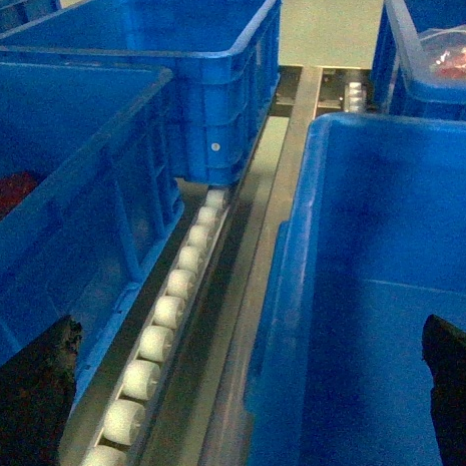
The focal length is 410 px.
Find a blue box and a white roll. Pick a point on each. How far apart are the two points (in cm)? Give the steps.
Blue box: pixel (165, 36), depth ≈ 84.4 cm
White roll: pixel (125, 415), depth ≈ 31.9 cm
Offset across the image ≈ 56.5 cm
Depth offset = 84.4 - 31.9 = 52.5 cm
Straight-line distance = sqrt(offset across the image^2 + depth offset^2) = sqrt(56.5^2 + 52.5^2) = 77.1 cm
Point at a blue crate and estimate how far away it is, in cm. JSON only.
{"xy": [406, 227], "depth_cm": 34.0}
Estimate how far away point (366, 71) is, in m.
0.829
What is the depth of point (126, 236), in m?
0.366
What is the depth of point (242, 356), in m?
0.322
